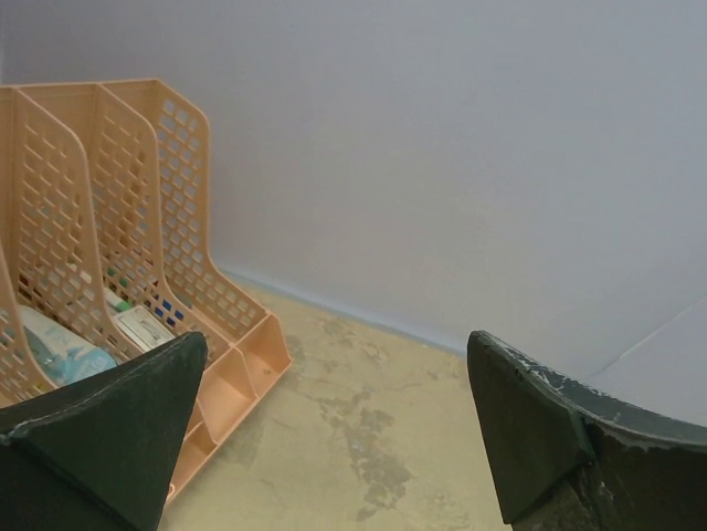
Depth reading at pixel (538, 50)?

About 54.5 cm

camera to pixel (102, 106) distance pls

About 43.0 cm

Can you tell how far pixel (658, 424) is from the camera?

About 7.1 cm

